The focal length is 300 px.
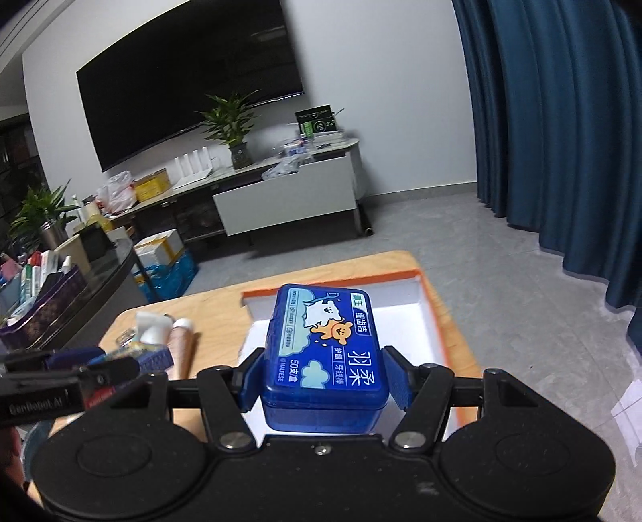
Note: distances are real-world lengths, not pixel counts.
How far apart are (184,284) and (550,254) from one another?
64.45 inches

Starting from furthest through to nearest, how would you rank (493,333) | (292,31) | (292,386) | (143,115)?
(143,115), (292,31), (493,333), (292,386)

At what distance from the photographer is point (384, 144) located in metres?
1.49

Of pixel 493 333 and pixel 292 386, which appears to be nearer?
pixel 292 386

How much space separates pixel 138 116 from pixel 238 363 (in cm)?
175.2

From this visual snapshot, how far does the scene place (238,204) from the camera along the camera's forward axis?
1.22 metres

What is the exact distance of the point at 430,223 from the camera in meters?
1.38

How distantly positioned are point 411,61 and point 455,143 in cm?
51.9

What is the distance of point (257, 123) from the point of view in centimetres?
144.5

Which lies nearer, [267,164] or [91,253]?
[91,253]

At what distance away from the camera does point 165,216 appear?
1.39 meters

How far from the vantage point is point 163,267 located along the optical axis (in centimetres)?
123.8

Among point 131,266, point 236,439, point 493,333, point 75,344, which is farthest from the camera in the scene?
point 493,333

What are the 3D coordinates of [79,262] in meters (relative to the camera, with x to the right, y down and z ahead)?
(-0.640, -0.054, 0.604)

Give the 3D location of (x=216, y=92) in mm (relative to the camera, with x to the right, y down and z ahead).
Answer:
(-550, -996, 1276)

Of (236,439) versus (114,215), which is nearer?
(236,439)

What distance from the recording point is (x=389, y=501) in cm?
3.9

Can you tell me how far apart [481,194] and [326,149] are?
87.6cm

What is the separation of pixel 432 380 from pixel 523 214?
1381mm

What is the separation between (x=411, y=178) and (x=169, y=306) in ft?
4.87

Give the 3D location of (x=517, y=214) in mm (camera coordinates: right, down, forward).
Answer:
(886, -306, 1123)

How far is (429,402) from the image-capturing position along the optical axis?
7.1 centimetres

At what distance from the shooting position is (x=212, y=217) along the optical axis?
4.736 ft
